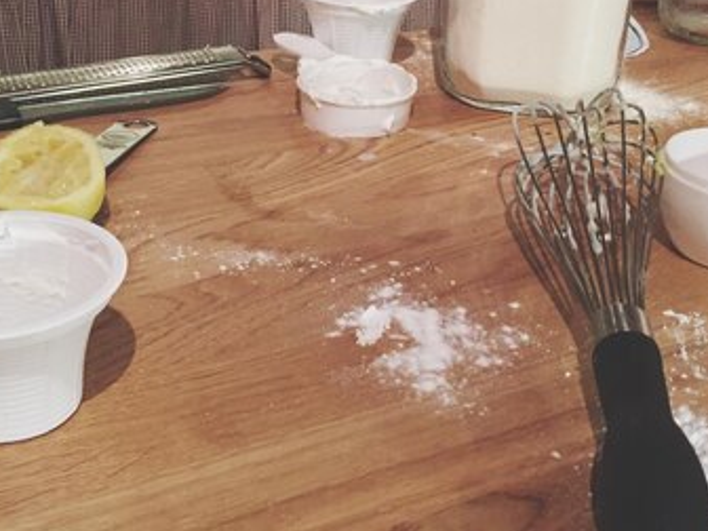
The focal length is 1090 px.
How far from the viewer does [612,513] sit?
48 centimetres

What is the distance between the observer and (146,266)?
679mm

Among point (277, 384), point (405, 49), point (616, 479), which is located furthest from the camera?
point (405, 49)

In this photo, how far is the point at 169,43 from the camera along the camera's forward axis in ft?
5.59

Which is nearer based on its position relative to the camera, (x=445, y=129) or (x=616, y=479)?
(x=616, y=479)

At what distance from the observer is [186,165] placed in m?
0.80

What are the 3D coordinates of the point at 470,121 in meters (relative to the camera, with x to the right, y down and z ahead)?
(0.10, -0.12, 0.90)

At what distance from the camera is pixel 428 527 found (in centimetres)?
50

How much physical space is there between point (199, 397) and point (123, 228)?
0.19 metres

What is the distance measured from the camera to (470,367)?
1.98 feet

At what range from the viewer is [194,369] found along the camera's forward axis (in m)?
0.59

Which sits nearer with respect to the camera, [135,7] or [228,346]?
[228,346]

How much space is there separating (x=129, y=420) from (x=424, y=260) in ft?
0.77

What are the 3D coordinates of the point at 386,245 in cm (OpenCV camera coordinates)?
(2, -1, 72)

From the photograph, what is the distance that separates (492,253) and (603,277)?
86mm

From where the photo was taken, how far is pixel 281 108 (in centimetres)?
90

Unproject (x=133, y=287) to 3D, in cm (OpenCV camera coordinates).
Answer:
(-13, 1, 66)

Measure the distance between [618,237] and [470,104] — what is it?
245 millimetres

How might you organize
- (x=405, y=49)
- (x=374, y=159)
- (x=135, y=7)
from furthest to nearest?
(x=135, y=7) → (x=405, y=49) → (x=374, y=159)

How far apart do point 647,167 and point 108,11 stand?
104 centimetres

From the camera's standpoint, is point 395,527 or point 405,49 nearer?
point 395,527

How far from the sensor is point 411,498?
0.51 meters

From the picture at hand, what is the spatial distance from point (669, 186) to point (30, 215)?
1.30 feet
